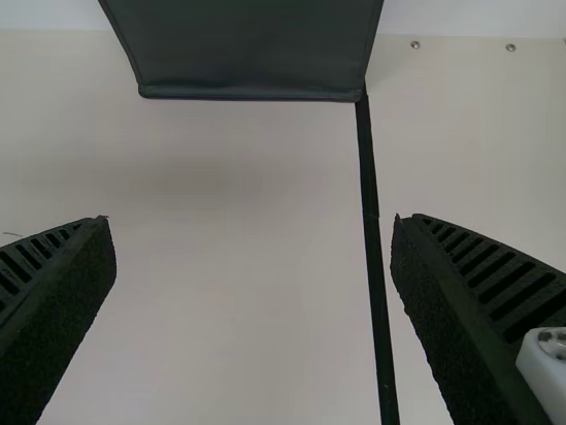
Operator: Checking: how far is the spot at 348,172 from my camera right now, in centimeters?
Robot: 49.1 cm
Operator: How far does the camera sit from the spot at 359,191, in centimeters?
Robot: 48.1 cm
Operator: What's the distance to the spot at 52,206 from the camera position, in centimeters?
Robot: 46.9 cm
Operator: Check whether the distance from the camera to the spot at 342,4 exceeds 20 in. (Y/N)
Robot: N
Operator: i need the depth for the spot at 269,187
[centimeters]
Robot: 48.2 cm
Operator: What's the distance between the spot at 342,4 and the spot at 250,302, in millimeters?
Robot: 322 mm
